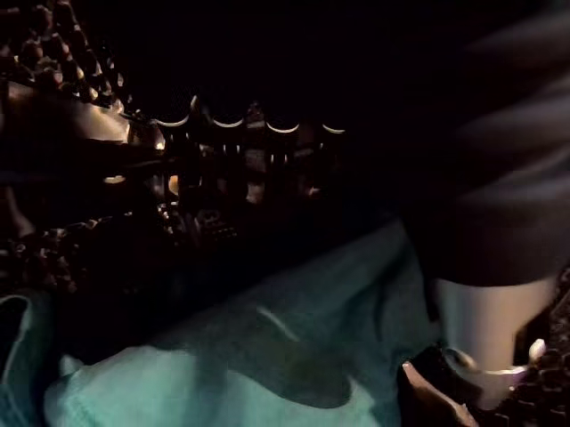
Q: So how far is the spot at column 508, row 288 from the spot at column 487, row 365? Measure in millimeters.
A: 57
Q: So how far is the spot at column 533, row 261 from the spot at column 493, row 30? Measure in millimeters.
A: 98
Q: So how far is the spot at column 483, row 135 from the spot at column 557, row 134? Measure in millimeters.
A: 30
